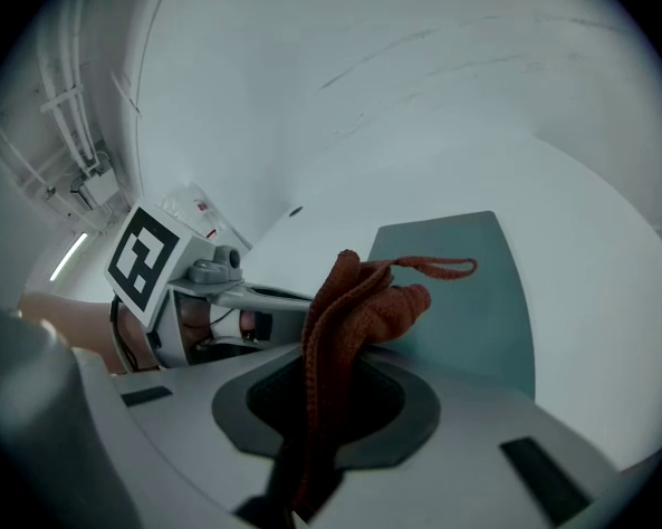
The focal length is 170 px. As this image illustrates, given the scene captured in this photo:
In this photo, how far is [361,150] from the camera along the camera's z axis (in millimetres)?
461

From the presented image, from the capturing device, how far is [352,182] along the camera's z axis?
1.664 feet

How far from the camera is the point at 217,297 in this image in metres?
0.097

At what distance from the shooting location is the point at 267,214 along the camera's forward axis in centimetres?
89.6

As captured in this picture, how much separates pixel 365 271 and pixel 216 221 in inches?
55.65

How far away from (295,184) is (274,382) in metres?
0.729

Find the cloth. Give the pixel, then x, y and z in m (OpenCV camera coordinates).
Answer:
[353,316], at (0.012, 0.029, 0.091)

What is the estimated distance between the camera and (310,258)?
315mm

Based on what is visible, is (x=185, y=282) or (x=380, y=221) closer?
(x=185, y=282)

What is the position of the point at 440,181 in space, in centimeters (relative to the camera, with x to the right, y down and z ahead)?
(20.6, -15.6, 26.4)

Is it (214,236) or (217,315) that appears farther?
(214,236)

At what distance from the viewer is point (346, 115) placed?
15.60 inches

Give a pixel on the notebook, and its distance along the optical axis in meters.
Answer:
(471,287), 0.118 meters

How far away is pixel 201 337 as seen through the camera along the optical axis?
0.333 feet

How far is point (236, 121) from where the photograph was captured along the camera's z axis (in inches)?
20.49

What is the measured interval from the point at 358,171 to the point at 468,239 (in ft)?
1.548

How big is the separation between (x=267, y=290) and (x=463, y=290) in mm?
176

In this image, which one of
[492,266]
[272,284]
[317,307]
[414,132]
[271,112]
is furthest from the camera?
[271,112]

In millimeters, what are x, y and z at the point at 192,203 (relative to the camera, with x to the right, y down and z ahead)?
(-1029, -445, 1010)
